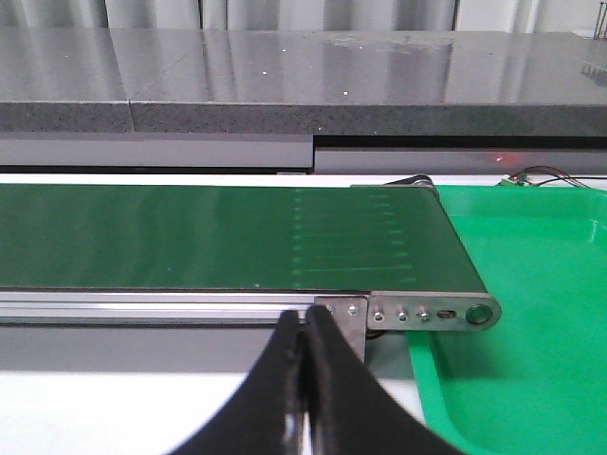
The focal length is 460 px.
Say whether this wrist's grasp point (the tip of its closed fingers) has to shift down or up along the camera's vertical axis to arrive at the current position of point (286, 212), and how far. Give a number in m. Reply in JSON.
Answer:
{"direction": "up", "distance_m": 0.036}

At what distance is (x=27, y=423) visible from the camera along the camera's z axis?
292 millimetres

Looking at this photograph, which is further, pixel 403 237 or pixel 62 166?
pixel 62 166

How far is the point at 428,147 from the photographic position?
604 mm

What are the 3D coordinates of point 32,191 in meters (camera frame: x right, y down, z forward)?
(-0.244, -0.024, 0.417)

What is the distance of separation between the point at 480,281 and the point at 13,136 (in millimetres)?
595

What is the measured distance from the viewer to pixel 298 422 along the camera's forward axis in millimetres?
71

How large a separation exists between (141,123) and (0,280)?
311mm

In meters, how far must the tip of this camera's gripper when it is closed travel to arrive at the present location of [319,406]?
0.04

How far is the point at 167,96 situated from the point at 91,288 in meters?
0.35

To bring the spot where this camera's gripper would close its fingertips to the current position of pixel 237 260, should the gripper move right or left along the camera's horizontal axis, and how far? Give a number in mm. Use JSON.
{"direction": "left", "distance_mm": 49}

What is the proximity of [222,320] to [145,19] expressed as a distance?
101.9 cm

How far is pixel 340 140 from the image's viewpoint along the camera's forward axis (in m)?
0.60

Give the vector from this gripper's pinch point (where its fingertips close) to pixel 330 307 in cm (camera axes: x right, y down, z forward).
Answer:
(1.4, 2.5, 17.5)

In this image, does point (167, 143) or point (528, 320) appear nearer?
point (528, 320)

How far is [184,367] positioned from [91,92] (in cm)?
42.1

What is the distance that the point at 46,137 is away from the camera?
60.3 centimetres

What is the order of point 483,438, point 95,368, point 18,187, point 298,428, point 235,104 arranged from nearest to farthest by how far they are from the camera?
point 298,428 < point 483,438 < point 95,368 < point 18,187 < point 235,104

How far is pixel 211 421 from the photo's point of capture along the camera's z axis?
0.07 meters

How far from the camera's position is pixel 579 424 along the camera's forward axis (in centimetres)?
28.1

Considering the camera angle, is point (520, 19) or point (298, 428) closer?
point (298, 428)

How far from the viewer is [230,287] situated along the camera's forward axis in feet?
0.97

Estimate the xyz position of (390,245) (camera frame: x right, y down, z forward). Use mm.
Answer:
(60, 21, 335)

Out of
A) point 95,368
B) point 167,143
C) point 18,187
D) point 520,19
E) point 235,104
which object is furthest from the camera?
point 520,19

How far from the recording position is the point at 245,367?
33.3 centimetres

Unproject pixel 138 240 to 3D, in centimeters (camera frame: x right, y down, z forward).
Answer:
(-12.4, 1.7, 34.5)

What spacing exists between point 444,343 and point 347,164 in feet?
1.05
